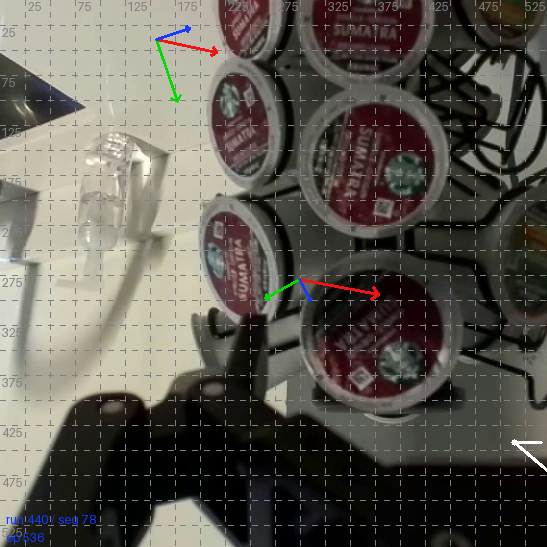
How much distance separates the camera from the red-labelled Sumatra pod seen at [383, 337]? 16.8 centimetres
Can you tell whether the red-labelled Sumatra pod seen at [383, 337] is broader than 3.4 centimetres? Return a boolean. True
